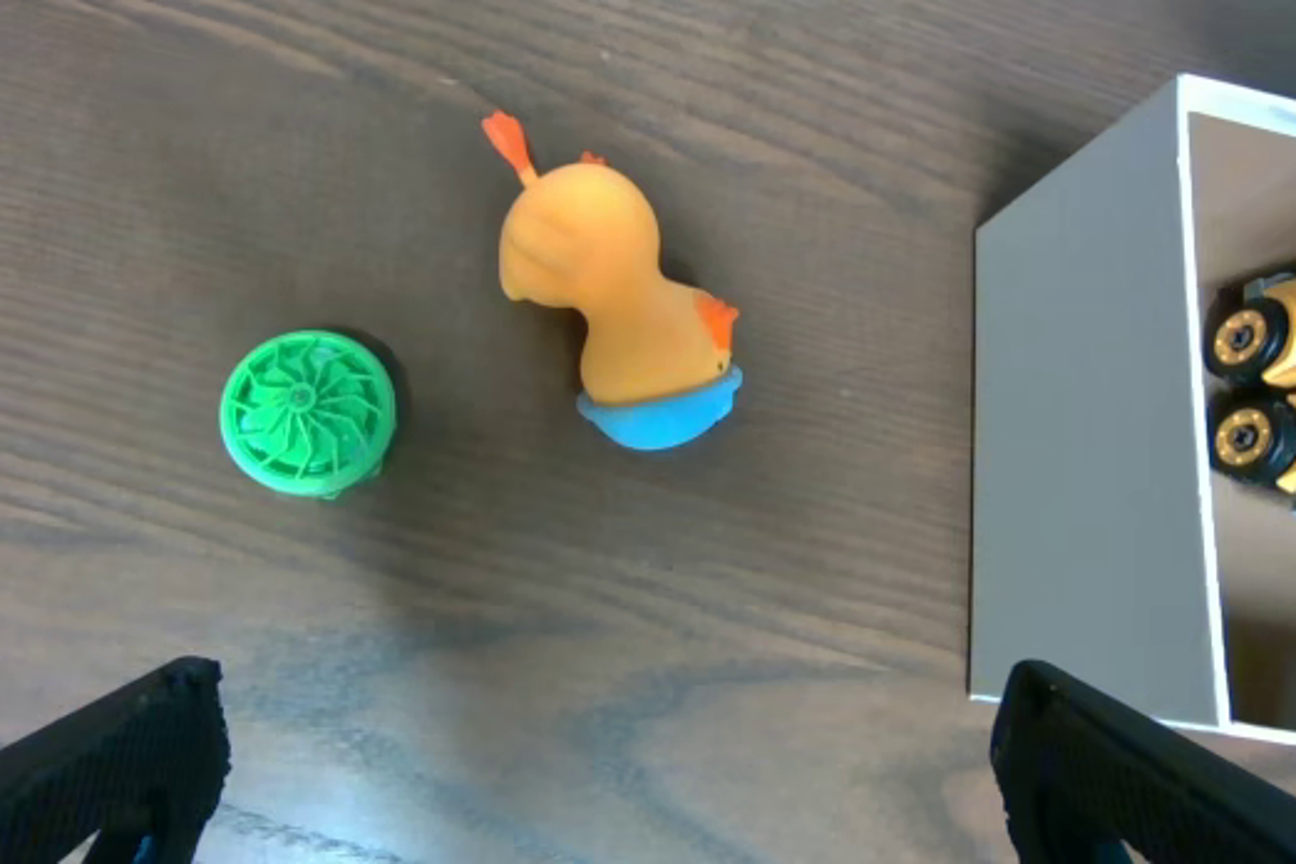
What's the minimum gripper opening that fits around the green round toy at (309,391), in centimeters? ~5.0 cm
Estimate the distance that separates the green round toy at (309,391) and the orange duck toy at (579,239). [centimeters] ~9.5 cm
